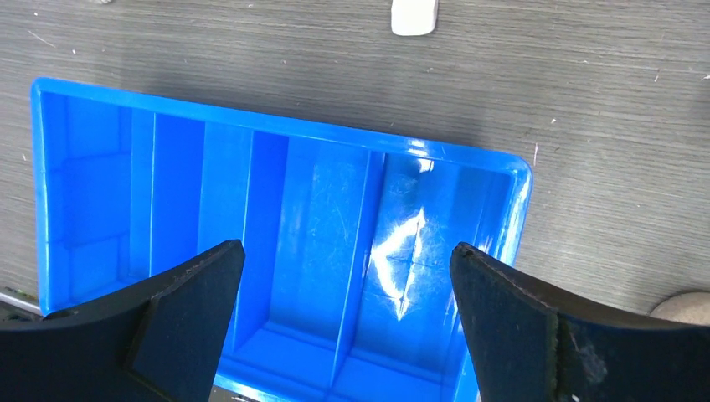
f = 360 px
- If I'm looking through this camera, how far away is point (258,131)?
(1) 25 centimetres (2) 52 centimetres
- 1
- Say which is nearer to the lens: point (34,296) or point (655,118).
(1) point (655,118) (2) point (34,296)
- 1
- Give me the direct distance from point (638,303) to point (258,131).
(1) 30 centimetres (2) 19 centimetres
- 1
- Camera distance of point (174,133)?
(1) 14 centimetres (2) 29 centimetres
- 2
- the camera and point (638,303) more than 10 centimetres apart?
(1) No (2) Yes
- 2
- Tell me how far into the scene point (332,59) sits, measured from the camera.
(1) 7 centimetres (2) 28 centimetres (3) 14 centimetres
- 2
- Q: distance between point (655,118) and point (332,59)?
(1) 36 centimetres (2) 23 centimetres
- 2
